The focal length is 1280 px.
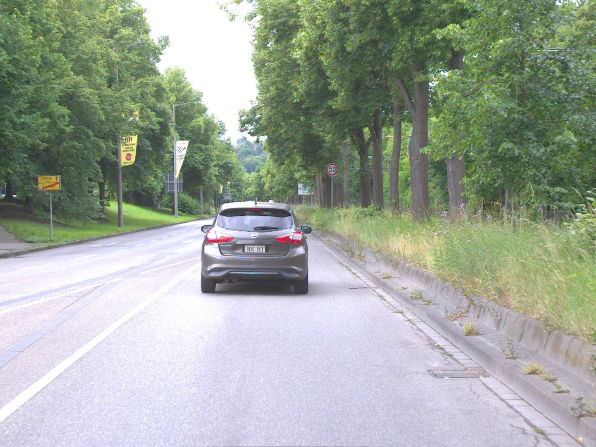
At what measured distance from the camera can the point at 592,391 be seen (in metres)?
9.31

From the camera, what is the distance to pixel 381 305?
19.3 m

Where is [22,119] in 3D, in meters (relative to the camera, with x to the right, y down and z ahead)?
(-11.31, -4.25, 52.26)

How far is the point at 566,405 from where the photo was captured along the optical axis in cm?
888

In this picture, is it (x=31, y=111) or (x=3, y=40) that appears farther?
(x=31, y=111)

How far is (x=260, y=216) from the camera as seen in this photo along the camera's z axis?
799 inches

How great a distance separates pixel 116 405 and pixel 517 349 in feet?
13.5

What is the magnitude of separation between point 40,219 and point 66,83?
37.0 ft

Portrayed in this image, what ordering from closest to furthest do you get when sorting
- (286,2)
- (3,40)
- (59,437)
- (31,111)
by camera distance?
(59,437) → (286,2) → (3,40) → (31,111)

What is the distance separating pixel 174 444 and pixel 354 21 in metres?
24.9

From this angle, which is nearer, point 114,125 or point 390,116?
point 390,116

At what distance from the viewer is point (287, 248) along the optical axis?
19.9 m

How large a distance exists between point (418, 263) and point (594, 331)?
43.3 ft

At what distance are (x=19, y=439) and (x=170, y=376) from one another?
3045 mm

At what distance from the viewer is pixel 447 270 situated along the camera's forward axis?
19085 mm

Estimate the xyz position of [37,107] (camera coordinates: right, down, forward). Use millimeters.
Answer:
(-10662, -4728, 52203)

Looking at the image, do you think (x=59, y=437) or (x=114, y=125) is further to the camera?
(x=114, y=125)

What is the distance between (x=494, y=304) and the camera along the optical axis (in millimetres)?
14591

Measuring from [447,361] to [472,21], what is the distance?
1654 centimetres

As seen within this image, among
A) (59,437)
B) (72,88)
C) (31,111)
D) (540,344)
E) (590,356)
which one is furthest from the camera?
(72,88)

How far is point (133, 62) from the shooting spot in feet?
233

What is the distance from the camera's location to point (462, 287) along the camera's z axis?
55.3 feet

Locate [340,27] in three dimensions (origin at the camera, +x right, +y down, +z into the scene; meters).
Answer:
(1.00, -4.57, 29.93)
